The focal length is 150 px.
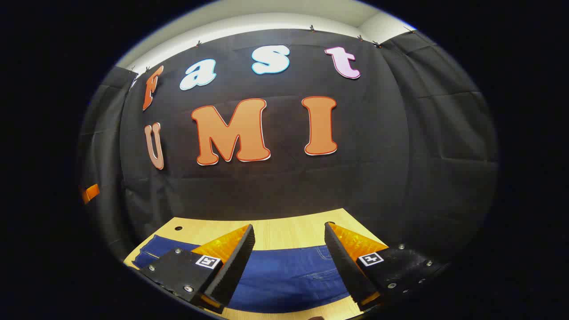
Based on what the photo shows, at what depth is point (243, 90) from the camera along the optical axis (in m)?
0.62

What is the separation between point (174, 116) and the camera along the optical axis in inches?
22.69

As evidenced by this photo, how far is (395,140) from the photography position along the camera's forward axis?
642 millimetres

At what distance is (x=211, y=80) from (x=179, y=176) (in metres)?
0.64

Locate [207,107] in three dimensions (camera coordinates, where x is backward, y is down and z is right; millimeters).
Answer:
(-589, -322, -392)

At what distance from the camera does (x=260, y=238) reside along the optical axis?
567 mm

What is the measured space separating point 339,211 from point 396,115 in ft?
2.47

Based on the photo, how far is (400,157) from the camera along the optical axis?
0.62 meters

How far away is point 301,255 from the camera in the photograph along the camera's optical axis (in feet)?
1.39

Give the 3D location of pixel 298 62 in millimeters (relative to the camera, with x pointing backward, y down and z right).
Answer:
(-625, -660, 73)

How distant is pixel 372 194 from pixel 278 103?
81.0 cm

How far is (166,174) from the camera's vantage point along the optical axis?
63.1 cm

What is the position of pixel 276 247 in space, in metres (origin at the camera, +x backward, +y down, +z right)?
(-0.497, 0.397, -0.038)

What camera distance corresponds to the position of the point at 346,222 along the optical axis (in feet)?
2.05

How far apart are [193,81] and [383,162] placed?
1.27m

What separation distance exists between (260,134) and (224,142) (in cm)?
18.1

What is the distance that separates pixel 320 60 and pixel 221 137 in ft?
2.56

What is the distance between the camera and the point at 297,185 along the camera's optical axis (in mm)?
713
